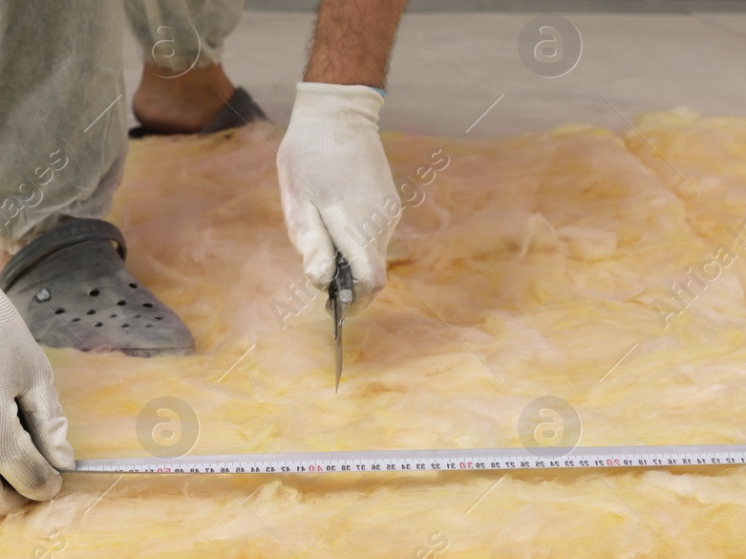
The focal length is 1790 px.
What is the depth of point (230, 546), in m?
1.081
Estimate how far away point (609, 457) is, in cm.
115.0
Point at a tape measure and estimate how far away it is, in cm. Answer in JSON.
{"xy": [483, 460], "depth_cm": 115.1}
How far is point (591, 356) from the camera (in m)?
1.332
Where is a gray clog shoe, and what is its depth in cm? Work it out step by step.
Position in the image: (89, 294)
Edge pixels: (15, 253), (193, 351)
Span in the image = √((193 - 15)² + (351 - 253)²) = 203 px
Real span ≈ 15.8 cm
Depth = focal length × real span / span in the image = 1790 × 15.8 / 203 = 139.3 cm
